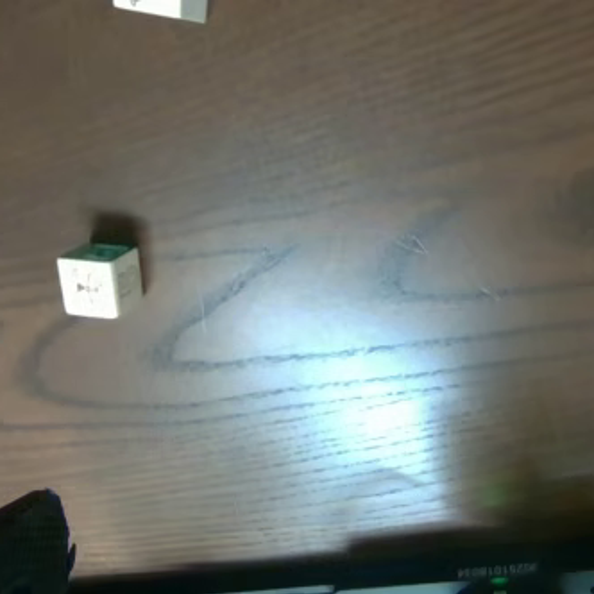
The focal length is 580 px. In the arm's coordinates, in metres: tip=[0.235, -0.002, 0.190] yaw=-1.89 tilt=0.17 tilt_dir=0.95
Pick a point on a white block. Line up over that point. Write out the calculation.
White block: at (99, 267)
Where the gripper would land: (410, 237)
Offset right in the picture ≈ -0.151 m
Offset up in the picture ≈ -0.015 m
Picture right, in the arm's axes = (cos(yaw), sin(yaw)) = (cos(-1.89), sin(-1.89)) = (-0.314, -0.949)
Picture up, in the arm's axes = (-sin(yaw), cos(yaw)) = (0.949, -0.314)
Move = offset right * picture right + offset up * picture up = -0.151 * (-0.314, -0.949) + (-0.015) * (0.949, -0.314) = (0.033, 0.148) m
New position = tip + move = (0.235, -0.002) + (0.033, 0.148) = (0.268, 0.146) m
Length of the move = sqrt(0.033^2 + 0.148^2) = 0.152 m
Lined up before moving (within 0.02 m)? 0.152 >= 0.02, so no
